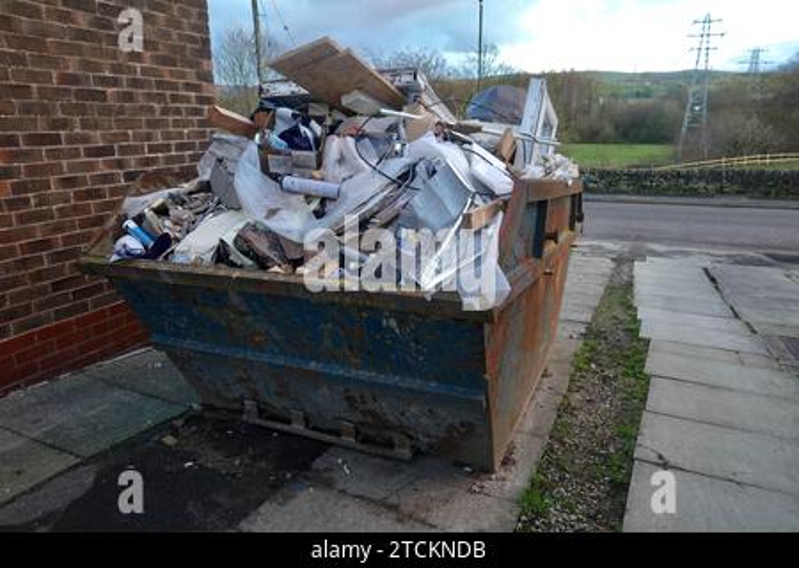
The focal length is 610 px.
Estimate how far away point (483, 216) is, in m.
2.520
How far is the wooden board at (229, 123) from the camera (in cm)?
336.3
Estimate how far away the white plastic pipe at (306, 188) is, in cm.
280.9
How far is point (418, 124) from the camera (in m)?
3.162
